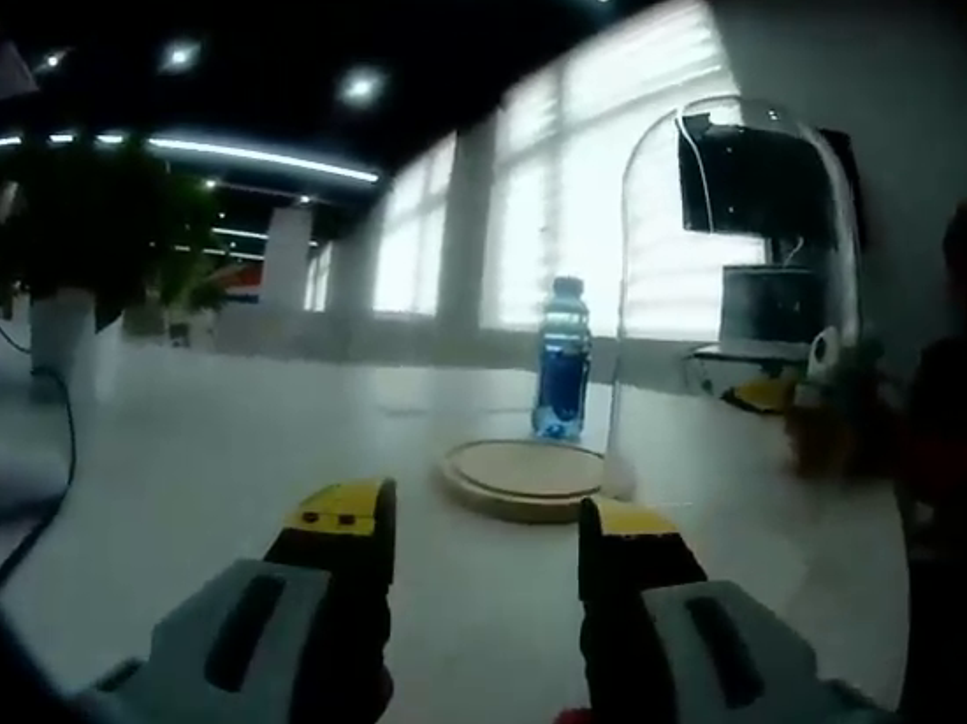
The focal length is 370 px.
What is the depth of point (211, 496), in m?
0.18
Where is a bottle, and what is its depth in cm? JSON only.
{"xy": [565, 333], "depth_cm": 47.1}
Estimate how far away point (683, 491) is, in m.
0.28
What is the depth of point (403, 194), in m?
4.12
